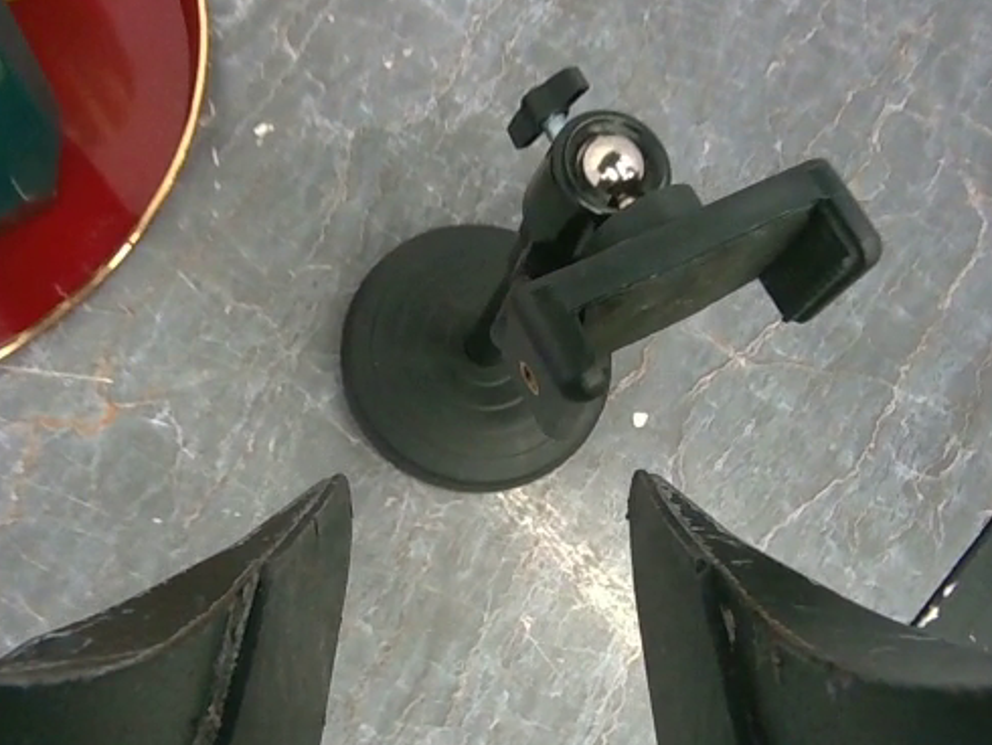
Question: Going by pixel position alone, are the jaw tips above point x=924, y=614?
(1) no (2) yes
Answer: (2)

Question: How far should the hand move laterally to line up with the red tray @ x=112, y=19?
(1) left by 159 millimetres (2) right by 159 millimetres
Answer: (1)

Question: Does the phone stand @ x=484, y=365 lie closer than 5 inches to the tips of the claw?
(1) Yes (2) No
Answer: (2)

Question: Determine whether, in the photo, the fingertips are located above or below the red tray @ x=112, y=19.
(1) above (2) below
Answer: (2)

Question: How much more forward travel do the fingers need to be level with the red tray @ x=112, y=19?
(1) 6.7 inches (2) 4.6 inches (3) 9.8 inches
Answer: (3)

